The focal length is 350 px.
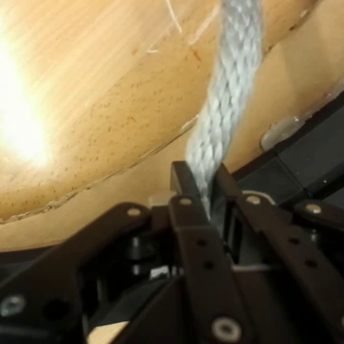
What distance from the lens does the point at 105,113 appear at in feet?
0.894

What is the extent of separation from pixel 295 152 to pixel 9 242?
213mm

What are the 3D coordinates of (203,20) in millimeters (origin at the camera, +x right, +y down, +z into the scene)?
(21, -105, 245)

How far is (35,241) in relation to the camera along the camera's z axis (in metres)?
0.259

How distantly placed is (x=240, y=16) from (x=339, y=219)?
0.263 ft

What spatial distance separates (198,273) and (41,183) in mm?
247

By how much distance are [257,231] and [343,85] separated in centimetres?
12.9

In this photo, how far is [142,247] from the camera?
0.391 ft

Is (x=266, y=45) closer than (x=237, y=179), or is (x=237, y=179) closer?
(x=237, y=179)

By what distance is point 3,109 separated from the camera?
279 millimetres

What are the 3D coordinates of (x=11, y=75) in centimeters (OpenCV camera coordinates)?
(-12.7, -7.7, 27.0)

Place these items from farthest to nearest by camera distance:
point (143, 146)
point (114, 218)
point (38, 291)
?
point (143, 146), point (114, 218), point (38, 291)

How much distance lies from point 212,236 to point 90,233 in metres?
0.037

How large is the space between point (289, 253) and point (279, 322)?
20 millimetres

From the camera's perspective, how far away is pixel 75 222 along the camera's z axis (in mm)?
250

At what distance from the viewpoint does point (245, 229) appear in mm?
120

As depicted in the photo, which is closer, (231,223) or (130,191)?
(231,223)

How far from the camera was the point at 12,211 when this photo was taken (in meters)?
0.311

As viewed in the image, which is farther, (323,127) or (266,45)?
(266,45)

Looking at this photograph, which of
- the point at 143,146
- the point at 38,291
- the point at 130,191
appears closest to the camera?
the point at 38,291

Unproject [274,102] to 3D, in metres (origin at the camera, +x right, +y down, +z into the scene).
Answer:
(0.059, -0.040, 0.208)

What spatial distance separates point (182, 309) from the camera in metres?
0.081

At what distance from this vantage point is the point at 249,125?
8.40 inches
